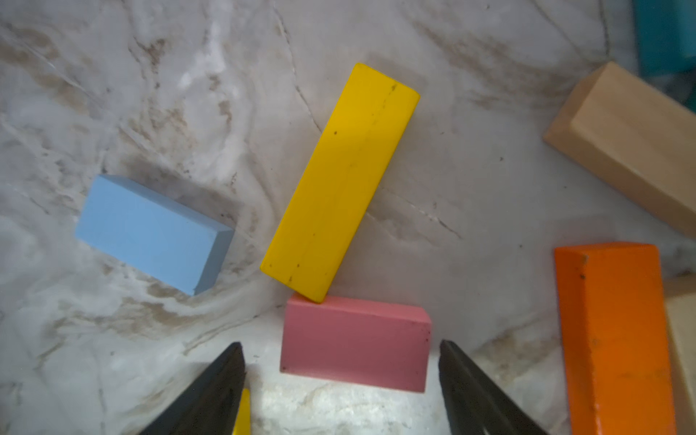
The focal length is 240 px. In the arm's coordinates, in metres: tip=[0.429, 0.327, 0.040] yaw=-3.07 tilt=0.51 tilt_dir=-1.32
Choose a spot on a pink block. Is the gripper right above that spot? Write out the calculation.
Pink block: at (355, 338)
Spot straight below the gripper: (345, 350)
Gap right in the picture ≈ 0.004 m
Gap up in the picture ≈ 0.005 m
Picture right, in the arm's axes = (cos(yaw), sin(yaw)) = (cos(-3.07), sin(-3.07)) = (-0.997, -0.072)
Picture up, in the arm's axes = (-sin(yaw), cos(yaw)) = (0.072, -0.997)
Move = gap right × picture right + gap up × picture up = 0.004 × (-0.997, -0.072) + 0.005 × (0.072, -0.997) = (-0.004, -0.005) m
New position = tip + move = (0.429, 0.327) + (-0.004, -0.005) = (0.425, 0.322) m
Length of the move = √((-0.004)² + (-0.005)²) = 0.006 m
Lined up (within 0.02 m)? 0.006 < 0.02, so yes
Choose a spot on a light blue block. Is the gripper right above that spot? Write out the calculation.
Light blue block: at (151, 234)
Spot straight below the gripper: (345, 350)
Gap right in the picture ≈ -0.083 m
Gap up in the picture ≈ 0.043 m
Picture right, in the arm's axes = (cos(yaw), sin(yaw)) = (cos(-3.07), sin(-3.07)) = (-0.997, -0.072)
Picture up, in the arm's axes = (-sin(yaw), cos(yaw)) = (0.072, -0.997)
Move = gap right × picture right + gap up × picture up = -0.083 × (-0.997, -0.072) + 0.043 × (0.072, -0.997) = (0.086, -0.037) m
New position = tip + move = (0.429, 0.327) + (0.086, -0.037) = (0.515, 0.290) m
Length of the move = √(0.086² + (-0.037)²) = 0.094 m
Lined up (within 0.02 m)? 0.094 ≥ 0.02, so no
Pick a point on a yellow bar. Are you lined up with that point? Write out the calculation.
Yellow bar: at (339, 180)
Spot straight below the gripper: (345, 350)
Gap right in the picture ≈ -0.002 m
Gap up in the picture ≈ 0.064 m
Picture right, in the arm's axes = (cos(yaw), sin(yaw)) = (cos(-3.07), sin(-3.07)) = (-0.997, -0.072)
Picture up, in the arm's axes = (-sin(yaw), cos(yaw)) = (0.072, -0.997)
Move = gap right × picture right + gap up × picture up = -0.002 × (-0.997, -0.072) + 0.064 × (0.072, -0.997) = (0.007, -0.064) m
New position = tip + move = (0.429, 0.327) + (0.007, -0.064) = (0.436, 0.263) m
Length of the move = √(0.007² + (-0.064)²) = 0.064 m
Lined up (within 0.02 m)? 0.064 ≥ 0.02, so no
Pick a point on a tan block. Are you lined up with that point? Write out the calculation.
Tan block: at (632, 146)
Spot straight below the gripper: (345, 350)
Gap right in the picture ≈ 0.109 m
Gap up in the picture ≈ 0.076 m
Picture right, in the arm's axes = (cos(yaw), sin(yaw)) = (cos(-3.07), sin(-3.07)) = (-0.997, -0.072)
Picture up, in the arm's axes = (-sin(yaw), cos(yaw)) = (0.072, -0.997)
Move = gap right × picture right + gap up × picture up = 0.109 × (-0.997, -0.072) + 0.076 × (0.072, -0.997) = (-0.103, -0.084) m
New position = tip + move = (0.429, 0.327) + (-0.103, -0.084) = (0.326, 0.243) m
Length of the move = √((-0.103)² + (-0.084)²) = 0.133 m
Lined up (within 0.02 m)? 0.133 ≥ 0.02, so no
